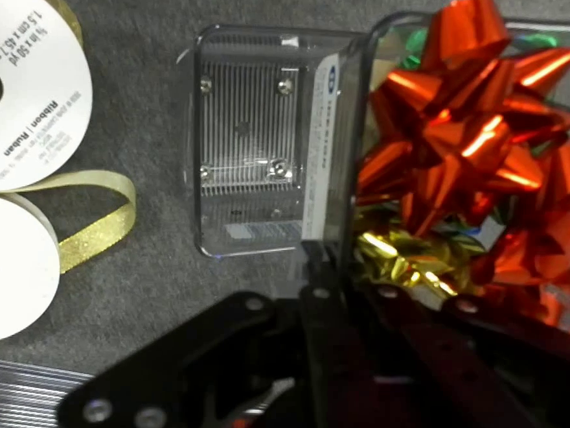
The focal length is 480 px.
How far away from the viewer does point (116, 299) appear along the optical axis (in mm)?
284

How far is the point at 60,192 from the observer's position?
254 mm

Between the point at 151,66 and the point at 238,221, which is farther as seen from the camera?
the point at 238,221

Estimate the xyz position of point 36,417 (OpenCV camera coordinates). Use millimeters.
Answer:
(-154, 126, 281)

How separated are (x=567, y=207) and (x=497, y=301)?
1.37 inches

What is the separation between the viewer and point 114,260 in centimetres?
27.7

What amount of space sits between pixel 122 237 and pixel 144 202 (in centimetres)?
2.5

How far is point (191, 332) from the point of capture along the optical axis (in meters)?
0.106

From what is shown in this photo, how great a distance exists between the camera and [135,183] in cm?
26.9

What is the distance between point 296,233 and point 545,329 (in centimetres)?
20.1

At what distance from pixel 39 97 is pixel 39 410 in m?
0.191

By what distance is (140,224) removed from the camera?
0.910 ft

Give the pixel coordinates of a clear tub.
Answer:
[245,129]

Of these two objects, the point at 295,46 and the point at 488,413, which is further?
the point at 295,46

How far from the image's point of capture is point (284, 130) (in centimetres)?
29.3

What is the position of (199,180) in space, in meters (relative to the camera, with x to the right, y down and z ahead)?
(-0.052, -0.020, 0.284)

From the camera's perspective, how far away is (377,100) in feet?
0.485

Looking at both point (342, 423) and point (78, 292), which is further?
point (78, 292)
